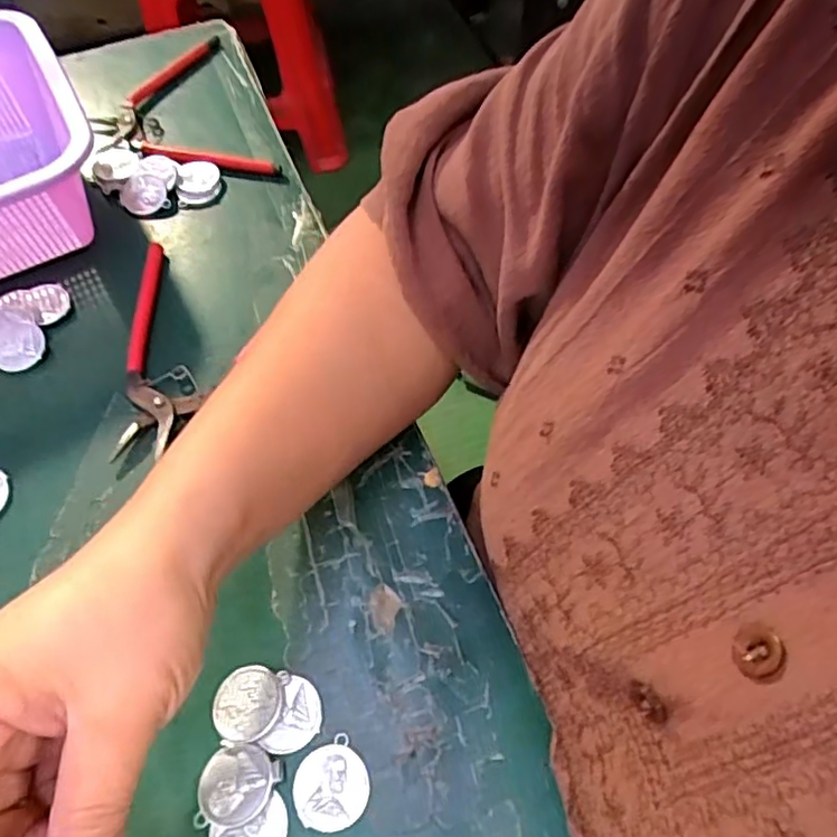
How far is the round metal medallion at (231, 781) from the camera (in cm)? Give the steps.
Endpoints: (198, 780), (279, 780)
Physical span ≈ 3.2 cm
Span in pixels = 279 - 198 = 81 px
Focal length ≈ 660 px
Distance = focal length × physical span / span in pixels = 660 × 3.2 / 81 = 26.1 cm
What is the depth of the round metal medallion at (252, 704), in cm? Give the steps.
Endpoints: (247, 665), (247, 743)
Physical span ≈ 3.2 cm
Span in pixels = 743 - 665 = 78 px
Distance = focal length × physical span / span in pixels = 660 × 3.2 / 78 = 27.1 cm
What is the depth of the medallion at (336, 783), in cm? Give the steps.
Endpoints: (338, 733), (338, 832)
Physical span ≈ 3.9 cm
Span in pixels = 832 - 733 = 99 px
Distance = focal length × physical span / span in pixels = 660 × 3.9 / 99 = 26.0 cm
